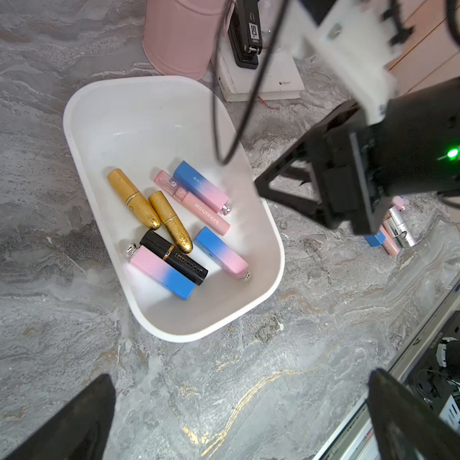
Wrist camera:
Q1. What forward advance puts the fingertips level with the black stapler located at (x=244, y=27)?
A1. Approx. 379 mm.

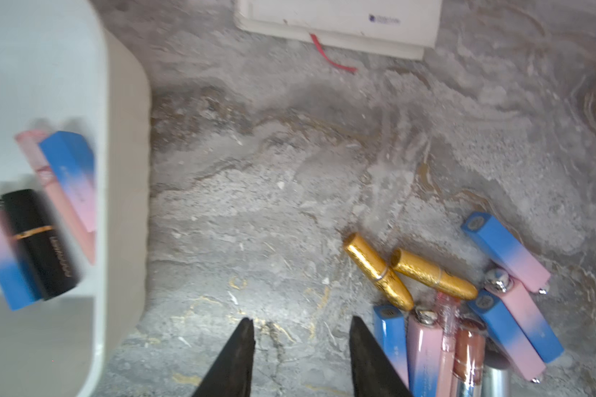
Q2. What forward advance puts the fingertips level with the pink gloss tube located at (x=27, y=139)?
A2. Approx. 107 mm.

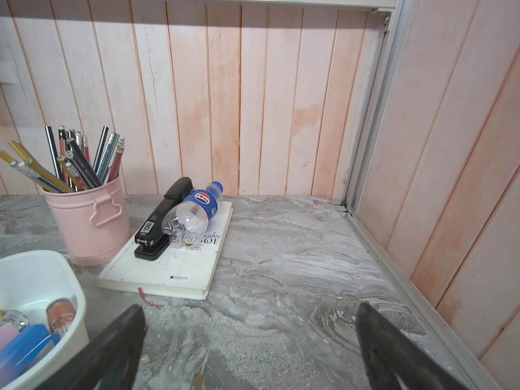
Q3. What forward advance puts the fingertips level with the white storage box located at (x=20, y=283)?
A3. Approx. 122 mm.

